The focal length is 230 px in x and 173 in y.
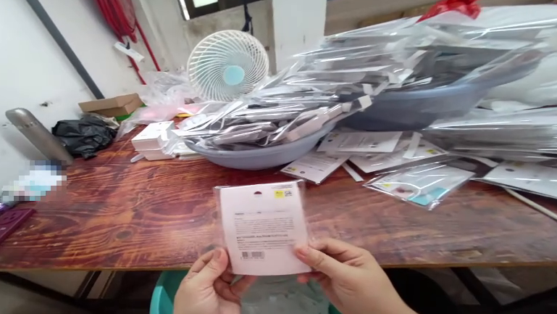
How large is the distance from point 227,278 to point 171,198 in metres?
0.274

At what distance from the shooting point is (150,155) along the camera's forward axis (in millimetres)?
612

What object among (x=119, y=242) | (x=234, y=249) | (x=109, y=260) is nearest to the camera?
(x=234, y=249)

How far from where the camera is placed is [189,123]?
20.52 inches

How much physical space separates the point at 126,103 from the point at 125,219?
0.712 metres

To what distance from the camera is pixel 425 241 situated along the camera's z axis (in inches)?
13.74

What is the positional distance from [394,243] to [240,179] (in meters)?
0.300

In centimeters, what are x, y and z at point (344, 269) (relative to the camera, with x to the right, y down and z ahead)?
(6.2, 14.1, 21.9)

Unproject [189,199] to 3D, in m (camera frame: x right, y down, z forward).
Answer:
(-0.185, 0.116, 0.441)

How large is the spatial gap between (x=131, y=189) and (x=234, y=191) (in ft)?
1.291

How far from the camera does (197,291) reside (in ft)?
0.625

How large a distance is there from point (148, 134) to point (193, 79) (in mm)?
232

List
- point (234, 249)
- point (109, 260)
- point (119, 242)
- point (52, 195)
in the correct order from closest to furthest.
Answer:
point (234, 249) → point (109, 260) → point (119, 242) → point (52, 195)

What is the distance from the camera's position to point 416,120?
1.866 feet

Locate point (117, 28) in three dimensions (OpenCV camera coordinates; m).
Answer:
(-0.867, -0.927, 1.203)

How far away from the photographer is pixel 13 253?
303mm

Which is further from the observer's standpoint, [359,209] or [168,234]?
[359,209]

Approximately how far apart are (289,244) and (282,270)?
40 millimetres

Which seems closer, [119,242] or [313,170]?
[119,242]

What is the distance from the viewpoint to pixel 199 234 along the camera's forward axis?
353 millimetres

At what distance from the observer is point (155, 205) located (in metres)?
0.428

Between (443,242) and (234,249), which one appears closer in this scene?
(234,249)

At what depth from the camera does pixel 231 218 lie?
0.239 metres
